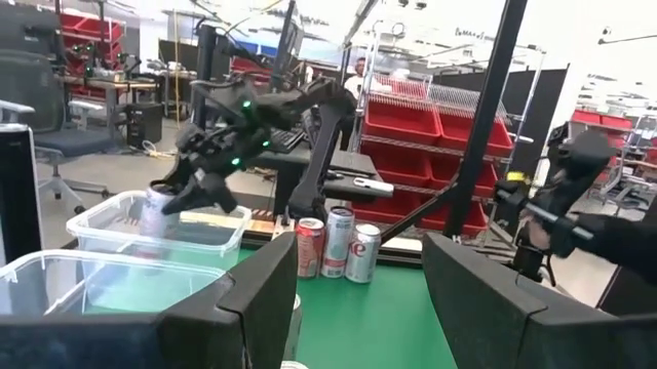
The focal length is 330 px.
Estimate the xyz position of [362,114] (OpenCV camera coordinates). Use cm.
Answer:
(24.9, -58.2, 263.1)

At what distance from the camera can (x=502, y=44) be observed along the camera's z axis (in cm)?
69.2

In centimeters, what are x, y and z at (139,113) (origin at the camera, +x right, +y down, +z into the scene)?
(-244.5, -95.0, 419.9)

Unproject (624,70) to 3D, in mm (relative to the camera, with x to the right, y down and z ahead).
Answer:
(3635, -1460, 4078)

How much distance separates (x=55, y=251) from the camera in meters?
0.418

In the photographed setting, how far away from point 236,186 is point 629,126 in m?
5.037

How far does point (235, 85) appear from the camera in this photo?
1.656ft

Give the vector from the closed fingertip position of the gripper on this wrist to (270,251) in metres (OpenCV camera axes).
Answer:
(-0.026, -0.002, -0.023)

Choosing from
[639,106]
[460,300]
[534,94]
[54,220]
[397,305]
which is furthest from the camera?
[639,106]

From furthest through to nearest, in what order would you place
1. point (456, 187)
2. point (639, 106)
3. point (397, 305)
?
point (639, 106) > point (456, 187) > point (397, 305)

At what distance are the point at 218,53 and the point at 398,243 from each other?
35.82 inches

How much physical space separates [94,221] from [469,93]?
9.589 ft

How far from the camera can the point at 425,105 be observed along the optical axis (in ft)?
8.701

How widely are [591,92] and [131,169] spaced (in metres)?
5.677

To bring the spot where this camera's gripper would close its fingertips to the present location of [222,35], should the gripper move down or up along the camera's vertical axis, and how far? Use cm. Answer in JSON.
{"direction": "up", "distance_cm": 57.0}

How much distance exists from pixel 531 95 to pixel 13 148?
3248 mm

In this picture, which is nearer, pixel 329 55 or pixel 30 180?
pixel 30 180

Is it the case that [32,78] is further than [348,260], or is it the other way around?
[32,78]

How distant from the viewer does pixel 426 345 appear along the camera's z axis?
1.916 ft

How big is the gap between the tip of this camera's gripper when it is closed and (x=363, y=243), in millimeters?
606

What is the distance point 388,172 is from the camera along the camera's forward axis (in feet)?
8.414

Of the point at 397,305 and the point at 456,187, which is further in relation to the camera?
the point at 456,187

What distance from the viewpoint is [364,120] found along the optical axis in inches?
100.83

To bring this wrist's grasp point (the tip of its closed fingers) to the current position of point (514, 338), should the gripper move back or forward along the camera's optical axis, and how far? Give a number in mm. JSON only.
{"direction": "back", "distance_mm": 48}

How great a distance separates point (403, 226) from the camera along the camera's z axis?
0.818 m

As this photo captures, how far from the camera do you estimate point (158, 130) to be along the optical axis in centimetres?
445.7

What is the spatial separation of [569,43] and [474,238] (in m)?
2.573
